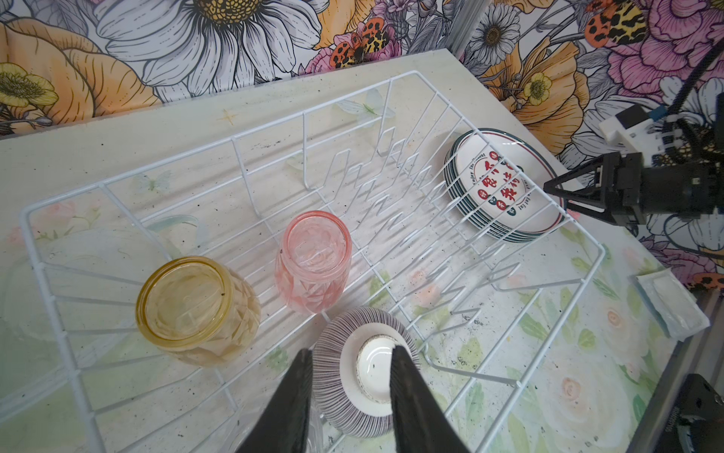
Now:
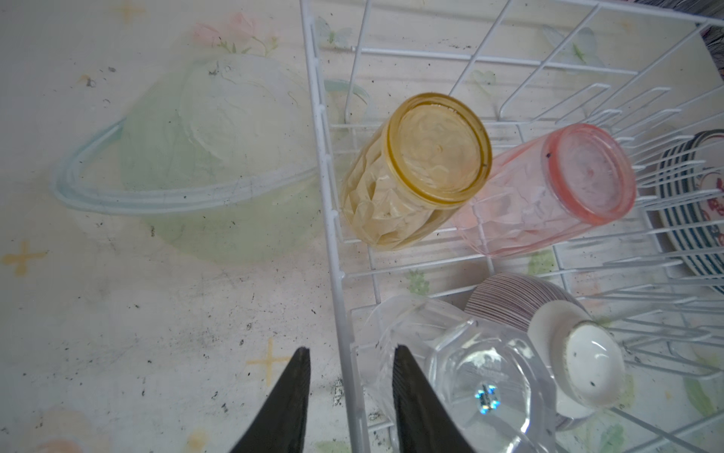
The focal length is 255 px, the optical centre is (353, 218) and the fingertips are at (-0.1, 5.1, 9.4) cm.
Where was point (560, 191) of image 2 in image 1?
[300, 270]
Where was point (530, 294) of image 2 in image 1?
[339, 332]
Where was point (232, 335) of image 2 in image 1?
out of view
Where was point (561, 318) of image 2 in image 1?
[355, 342]
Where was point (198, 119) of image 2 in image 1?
[26, 315]
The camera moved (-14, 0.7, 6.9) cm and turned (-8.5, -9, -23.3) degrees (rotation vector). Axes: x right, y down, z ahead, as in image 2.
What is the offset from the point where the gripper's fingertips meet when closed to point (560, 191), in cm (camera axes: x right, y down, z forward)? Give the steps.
Match in image 1: (300, 270)
Lens distortion: small
With the camera's turn undone = (300, 270) rotated by (8.5, 9, 23.3) degrees = (332, 215)
Shift in x = 332 - 560 = -228 px
Pixels from centre = 332 - 353 = -21 px
Depth = (focal length × move right - pixels from centre × move ahead) / shift = (255 × (-14) - (-21) × 6.9) / (-228) = (-3570 - (-144.9)) / (-228) = -3425.1 / (-228) = 15.0 cm
Right of the camera ≈ 12.3 cm
Down from the camera ≈ -1.5 cm
From the fingertips = (right, down, depth) - fingertips = (12.3, -1.5, 15.0) - (-0.1, 5.1, 9.4) = (12.4, -6.6, 5.6) cm
Between the fingers? no
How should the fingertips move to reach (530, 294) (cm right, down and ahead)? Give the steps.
Match in image 1: (339, 332)
Lens distortion: small
With the camera's turn undone = (339, 332) rotated by (8.5, 9, 23.3) degrees = (344, 283)
Shift in x = 344 - 530 = -186 px
Pixels from centre = 344 - 353 = -9 px
Depth = (focal length × move right - pixels from centre × move ahead) / shift = (255 × (-14) - (-9) × 6.9) / (-186) = (-3570 - (-62.1)) / (-186) = -3507.9 / (-186) = 18.9 cm
Right of the camera ≈ 13.2 cm
Down from the camera ≈ 5.3 cm
From the fingertips = (right, down, depth) - fingertips = (13.2, 5.3, 18.9) - (-0.1, 5.1, 9.4) = (13.3, 0.2, 9.5) cm
Between the fingers? no
